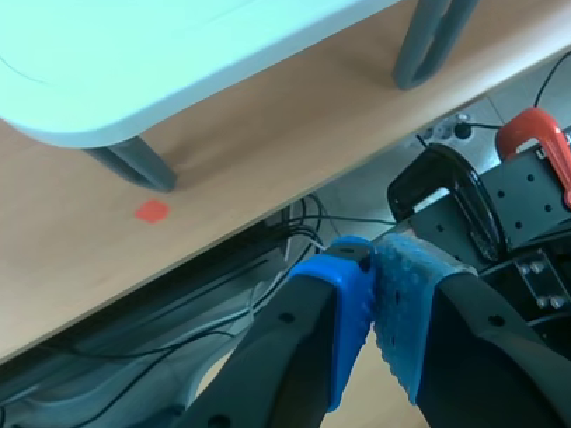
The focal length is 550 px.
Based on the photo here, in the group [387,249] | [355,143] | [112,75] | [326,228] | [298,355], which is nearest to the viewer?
[298,355]

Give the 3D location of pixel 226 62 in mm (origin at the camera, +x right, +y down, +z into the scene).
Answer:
(-28, -72, 270)

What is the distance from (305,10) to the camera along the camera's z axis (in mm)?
271

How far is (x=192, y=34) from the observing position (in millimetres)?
270

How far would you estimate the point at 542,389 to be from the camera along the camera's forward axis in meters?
0.071

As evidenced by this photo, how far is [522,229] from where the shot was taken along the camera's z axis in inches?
17.78

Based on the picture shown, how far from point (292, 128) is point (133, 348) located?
436mm

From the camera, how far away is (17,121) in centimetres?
26.7

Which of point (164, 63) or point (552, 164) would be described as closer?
point (164, 63)

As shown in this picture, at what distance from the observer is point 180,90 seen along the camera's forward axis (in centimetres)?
27.1

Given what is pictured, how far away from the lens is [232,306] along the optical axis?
1.128 m

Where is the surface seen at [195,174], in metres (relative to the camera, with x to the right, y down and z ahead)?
(-0.078, -0.034, 0.493)

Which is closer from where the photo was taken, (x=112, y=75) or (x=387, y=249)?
(x=387, y=249)

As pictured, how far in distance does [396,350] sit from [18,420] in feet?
4.101

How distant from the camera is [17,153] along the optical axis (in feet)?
1.647

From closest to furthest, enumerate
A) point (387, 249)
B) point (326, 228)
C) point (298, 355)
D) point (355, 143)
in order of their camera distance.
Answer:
point (298, 355) < point (387, 249) < point (355, 143) < point (326, 228)

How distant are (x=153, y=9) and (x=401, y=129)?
278 millimetres

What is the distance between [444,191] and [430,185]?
2.0cm

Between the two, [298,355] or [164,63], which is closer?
[298,355]

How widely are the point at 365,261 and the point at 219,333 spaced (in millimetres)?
1046

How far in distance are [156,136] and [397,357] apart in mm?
414

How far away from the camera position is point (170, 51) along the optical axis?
27.0cm

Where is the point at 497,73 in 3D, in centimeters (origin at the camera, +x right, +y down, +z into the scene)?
(19.4, -12.8, 49.7)
